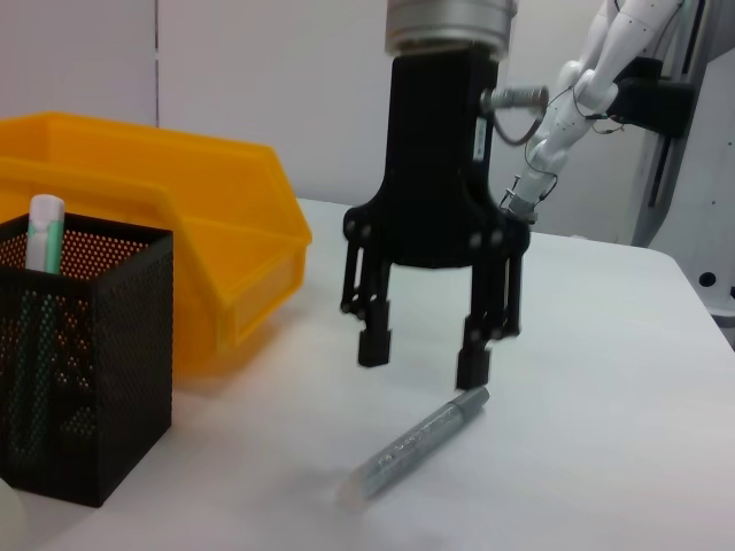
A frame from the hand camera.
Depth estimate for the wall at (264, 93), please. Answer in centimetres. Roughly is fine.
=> 82 centimetres
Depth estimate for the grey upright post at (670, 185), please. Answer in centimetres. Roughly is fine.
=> 193 centimetres
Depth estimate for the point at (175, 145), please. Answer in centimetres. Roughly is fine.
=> 50 centimetres
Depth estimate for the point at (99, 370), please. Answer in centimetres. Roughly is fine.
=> 29 centimetres
